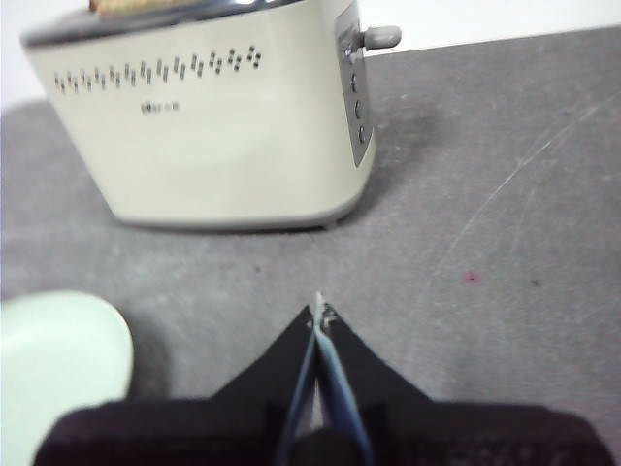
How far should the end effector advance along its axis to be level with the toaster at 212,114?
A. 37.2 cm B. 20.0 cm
B. 20.0 cm
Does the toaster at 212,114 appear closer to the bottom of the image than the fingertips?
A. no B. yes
A. no
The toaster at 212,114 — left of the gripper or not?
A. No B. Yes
B. Yes
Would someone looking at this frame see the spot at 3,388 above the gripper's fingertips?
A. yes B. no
B. no
